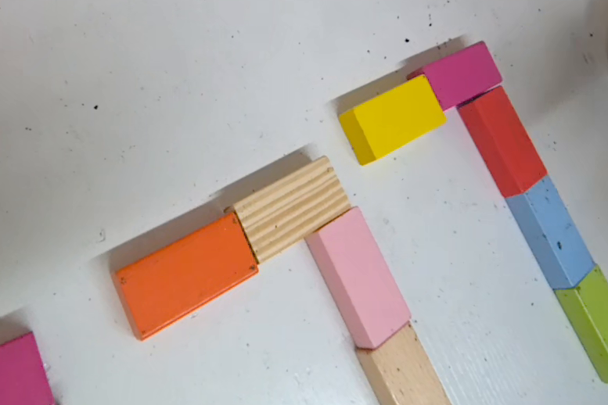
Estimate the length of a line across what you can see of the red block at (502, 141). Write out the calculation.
Real size: about 6.0 cm
Endpoints: (480, 97), (527, 189)
Size in pixels = sqrt((527 - 480)^2 + (189 - 97)^2) = 103 px
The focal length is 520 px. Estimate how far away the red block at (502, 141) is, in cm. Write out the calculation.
Distance = focal length * real size / size in pixels = 520 * 6.0 / 103 = 30.3 cm
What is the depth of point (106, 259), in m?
0.231
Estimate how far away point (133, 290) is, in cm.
21.8
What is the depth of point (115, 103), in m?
0.252
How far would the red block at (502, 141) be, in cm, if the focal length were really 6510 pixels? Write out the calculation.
Distance = focal length * real size / size in pixels = 6510 * 6.0 / 103 = 379.2 cm
